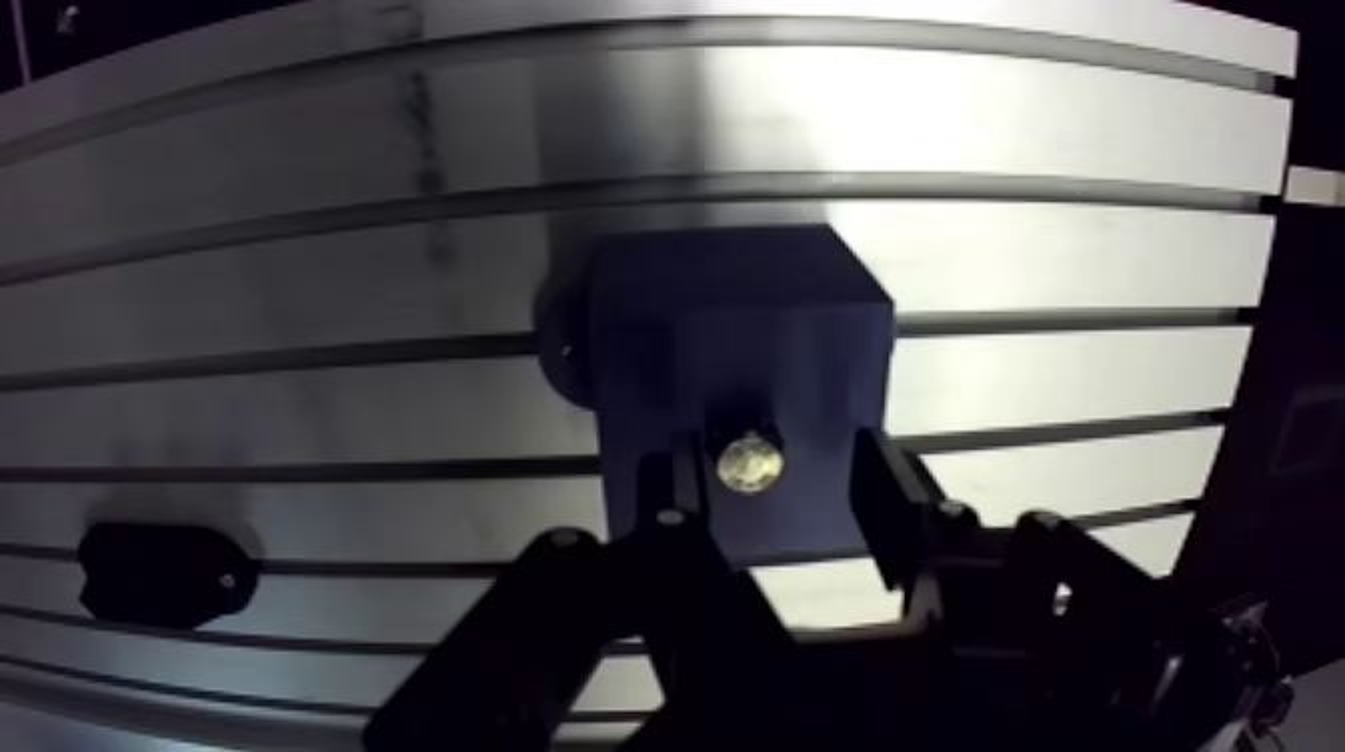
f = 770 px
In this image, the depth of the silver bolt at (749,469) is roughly 7in.
